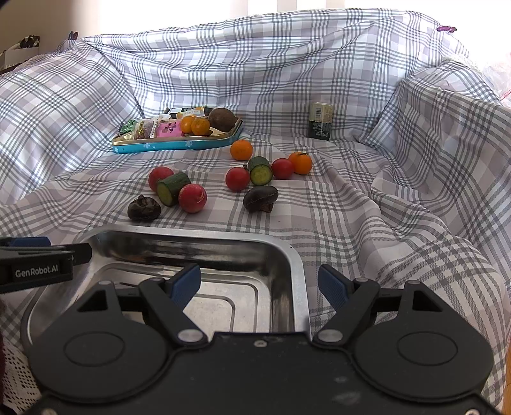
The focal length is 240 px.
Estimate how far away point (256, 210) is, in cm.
29.0
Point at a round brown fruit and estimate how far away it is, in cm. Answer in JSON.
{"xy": [222, 119], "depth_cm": 48.8}
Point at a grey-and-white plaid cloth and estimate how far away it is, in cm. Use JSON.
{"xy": [351, 223], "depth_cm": 28.1}
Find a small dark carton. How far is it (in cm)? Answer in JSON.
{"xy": [320, 120], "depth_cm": 53.1}
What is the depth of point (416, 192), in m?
0.331
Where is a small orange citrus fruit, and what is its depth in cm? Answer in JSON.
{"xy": [301, 162], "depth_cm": 37.0}
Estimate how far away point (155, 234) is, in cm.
23.7
